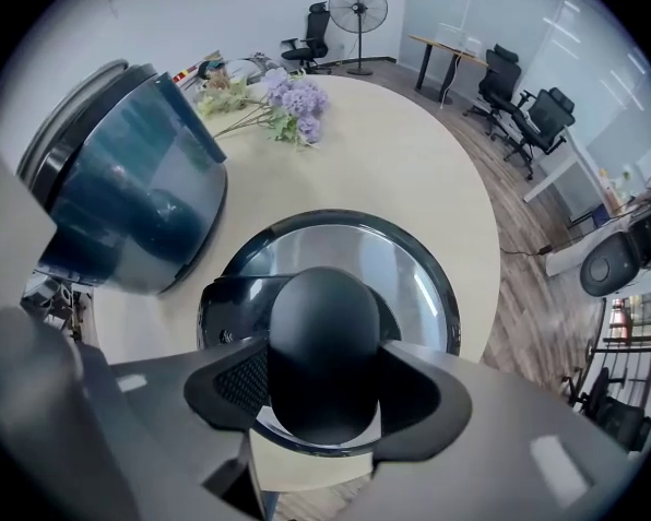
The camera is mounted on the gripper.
At what distance from the camera does the spot at (299, 307) appear? I need it in cm. A rough figure will do. Write numbers in words.
Answer: nine centimetres
does the spot at (417, 118) sit closer to the lens than the black knob located at (321, 338) does
Yes or no?
Answer: no
Determine whether the spot at (442, 256) is positioned farther from the camera than the spot at (419, 353). Yes or no?
Answer: yes
Find the distance between the spot at (366, 194) and the camera. I need it in cm. A rough figure will do. Write numbers in words.
Answer: twenty centimetres
From the camera's point of view, how much farther is the spot at (319, 182) than the spot at (284, 316)? I need it in cm. A rough figure will do. Write numbers in words.
Answer: twelve centimetres
